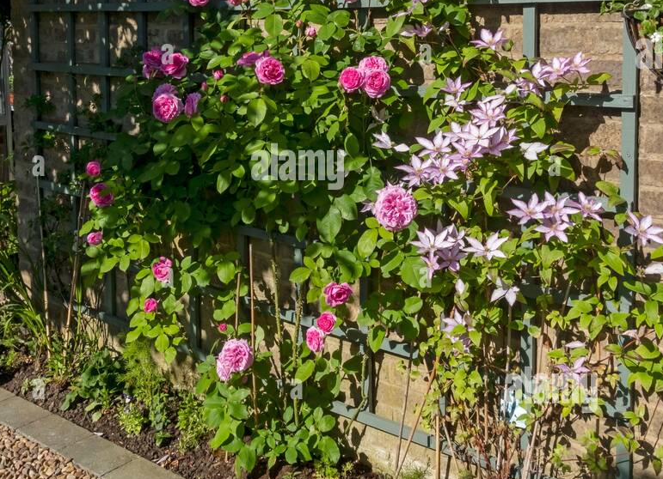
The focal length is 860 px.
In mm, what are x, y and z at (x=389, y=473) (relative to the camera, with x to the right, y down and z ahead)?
(283, 1143, 4273)

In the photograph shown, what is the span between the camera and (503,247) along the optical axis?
139 inches

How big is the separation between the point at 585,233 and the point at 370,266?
1030 millimetres

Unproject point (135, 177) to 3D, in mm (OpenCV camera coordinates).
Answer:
(-1063, -338, 4620)

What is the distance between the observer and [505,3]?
11.8ft

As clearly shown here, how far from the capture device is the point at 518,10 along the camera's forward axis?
360 centimetres

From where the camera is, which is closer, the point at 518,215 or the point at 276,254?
the point at 518,215

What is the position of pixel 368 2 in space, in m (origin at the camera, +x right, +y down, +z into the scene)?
(0.17, -1.10, 3.96)

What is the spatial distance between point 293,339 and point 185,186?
99 cm

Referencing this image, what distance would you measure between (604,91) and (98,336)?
12.5 ft

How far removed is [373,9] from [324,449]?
7.03ft

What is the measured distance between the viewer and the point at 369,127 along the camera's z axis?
3973 mm

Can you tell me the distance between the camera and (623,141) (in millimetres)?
3367

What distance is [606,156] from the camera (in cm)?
344

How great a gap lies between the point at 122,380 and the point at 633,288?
3.25 meters

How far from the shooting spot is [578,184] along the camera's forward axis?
11.6ft

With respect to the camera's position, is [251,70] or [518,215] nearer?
[518,215]

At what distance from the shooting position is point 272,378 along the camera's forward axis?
448 centimetres

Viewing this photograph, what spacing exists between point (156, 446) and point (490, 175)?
2524 millimetres

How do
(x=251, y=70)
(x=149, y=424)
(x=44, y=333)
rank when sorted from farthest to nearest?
1. (x=44, y=333)
2. (x=149, y=424)
3. (x=251, y=70)

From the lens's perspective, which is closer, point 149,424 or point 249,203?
point 249,203

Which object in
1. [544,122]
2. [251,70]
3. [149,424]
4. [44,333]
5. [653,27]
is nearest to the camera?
[653,27]

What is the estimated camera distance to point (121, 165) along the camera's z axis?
4.61 metres
